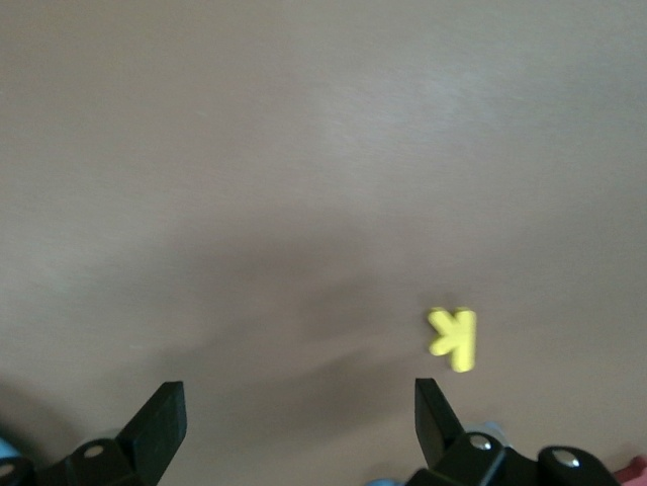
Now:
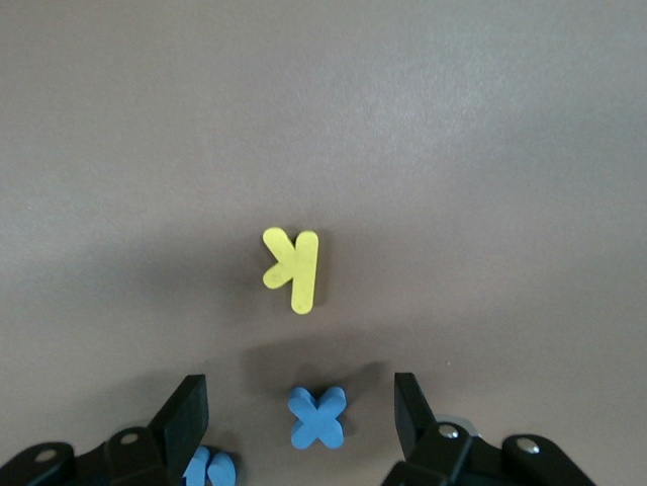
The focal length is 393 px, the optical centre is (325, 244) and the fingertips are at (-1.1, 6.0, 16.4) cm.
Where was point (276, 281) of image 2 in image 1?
[439, 350]
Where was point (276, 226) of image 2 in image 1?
[438, 306]
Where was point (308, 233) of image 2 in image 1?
[467, 309]
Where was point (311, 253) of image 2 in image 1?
[470, 326]
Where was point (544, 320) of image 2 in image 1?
out of view
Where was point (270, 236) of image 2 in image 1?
[434, 317]
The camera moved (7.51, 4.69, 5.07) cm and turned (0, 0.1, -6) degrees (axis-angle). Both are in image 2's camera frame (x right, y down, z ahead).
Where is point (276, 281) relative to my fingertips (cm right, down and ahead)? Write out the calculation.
In image 1: (439, 350)
Lens distortion: small
With the camera's turn undone = (439, 350) rotated by (0, -0.1, 6) degrees = (427, 361)
Parallax in x = 427 - 276 = 151 px
Pixels from centre = 427 - 325 = 102 px
Depth = (focal length * move right - pixels from centre * move ahead) / parallax = (393 * 7.51 - 102 * 5.07) / 151 = (2951.43 - 517.14) / 151 = 2434.29 / 151 = 16.1 cm
Right of the camera = (x - centre x) * depth / focal length = (276 - 325) * 16.1 / 393 = -2.0 cm
Down from the camera = (y - centre y) * depth / focal length = (281 - 244) * 16.1 / 393 = 1.5 cm
From the fingertips = (right, down, depth) - fingertips = (-2.0, 1.5, 16.1) - (-1.1, 6.0, 16.4) = (-0.9, -4.5, -0.3) cm
Between the fingers? no
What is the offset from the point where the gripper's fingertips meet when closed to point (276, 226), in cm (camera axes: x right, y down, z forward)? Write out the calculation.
In image 1: (438, 306)
Lens distortion: small
With the camera's turn undone = (438, 306) rotated by (0, -0.1, 6) degrees = (430, 317)
Parallax in x = 430 - 276 = 154 px
Pixels from centre = 430 - 325 = 105 px
Depth = (focal length * move right - pixels from centre * move ahead) / parallax = (393 * 7.51 - 105 * 5.07) / 154 = (2951.43 - 532.35) / 154 = 2419.08 / 154 = 15.7 cm
Right of the camera = (x - centre x) * depth / focal length = (276 - 325) * 15.7 / 393 = -2.0 cm
Down from the camera = (y - centre y) * depth / focal length = (226 - 244) * 15.7 / 393 = -0.7 cm
From the fingertips = (right, down, depth) - fingertips = (-2.0, -0.7, 15.7) - (-1.1, 6.0, 16.4) = (-0.9, -6.7, -0.7) cm
Between the fingers? no
